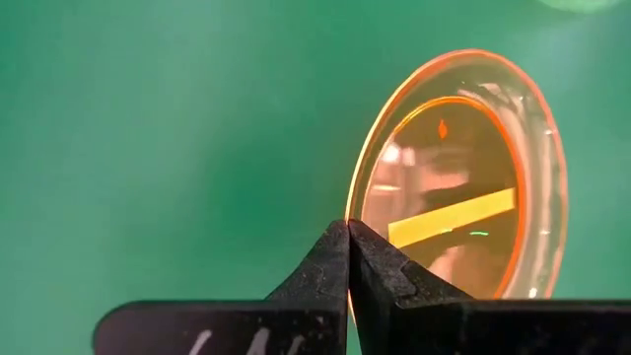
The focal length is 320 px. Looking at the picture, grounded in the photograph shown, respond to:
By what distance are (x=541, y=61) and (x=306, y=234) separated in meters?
0.176

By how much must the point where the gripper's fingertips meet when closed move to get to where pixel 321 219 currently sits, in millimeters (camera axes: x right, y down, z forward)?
(-8, 0, 49)

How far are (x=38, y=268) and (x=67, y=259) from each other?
10 millimetres

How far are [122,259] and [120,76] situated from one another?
0.078 meters

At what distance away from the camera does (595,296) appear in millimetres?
214

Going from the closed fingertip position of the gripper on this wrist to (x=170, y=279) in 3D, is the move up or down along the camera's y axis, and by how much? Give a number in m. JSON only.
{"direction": "down", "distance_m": 0.025}

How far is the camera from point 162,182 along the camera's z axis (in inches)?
5.47

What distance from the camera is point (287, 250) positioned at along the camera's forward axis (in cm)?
15.5

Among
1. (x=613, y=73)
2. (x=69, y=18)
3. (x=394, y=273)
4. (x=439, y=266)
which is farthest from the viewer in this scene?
(x=613, y=73)

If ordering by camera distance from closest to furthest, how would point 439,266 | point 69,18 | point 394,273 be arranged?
point 394,273 → point 69,18 → point 439,266

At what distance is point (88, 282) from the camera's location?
0.436 ft

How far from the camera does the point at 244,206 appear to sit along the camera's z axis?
0.488 feet

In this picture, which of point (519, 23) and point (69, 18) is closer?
point (69, 18)

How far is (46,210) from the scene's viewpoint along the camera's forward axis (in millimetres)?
128

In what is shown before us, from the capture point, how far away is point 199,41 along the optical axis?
14.0cm

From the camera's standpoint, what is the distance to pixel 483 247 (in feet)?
0.576

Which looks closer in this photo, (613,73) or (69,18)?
(69,18)

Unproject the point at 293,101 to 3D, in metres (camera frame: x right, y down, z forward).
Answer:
(-0.012, -0.038, 0.153)

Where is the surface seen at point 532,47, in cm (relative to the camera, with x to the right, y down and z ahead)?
(12.9, -7.9, 18.9)

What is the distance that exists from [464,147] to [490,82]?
35mm

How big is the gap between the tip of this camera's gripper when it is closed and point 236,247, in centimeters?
6.3

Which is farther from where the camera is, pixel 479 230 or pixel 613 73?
pixel 613 73

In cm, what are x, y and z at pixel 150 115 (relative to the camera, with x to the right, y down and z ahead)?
(-7.2, -2.8, 13.7)

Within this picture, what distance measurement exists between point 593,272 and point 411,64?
0.188 m

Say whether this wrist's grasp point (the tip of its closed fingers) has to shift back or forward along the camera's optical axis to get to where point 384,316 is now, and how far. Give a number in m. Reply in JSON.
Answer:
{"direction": "back", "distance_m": 0.045}

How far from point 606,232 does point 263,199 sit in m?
0.230

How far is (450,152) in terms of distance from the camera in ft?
0.534
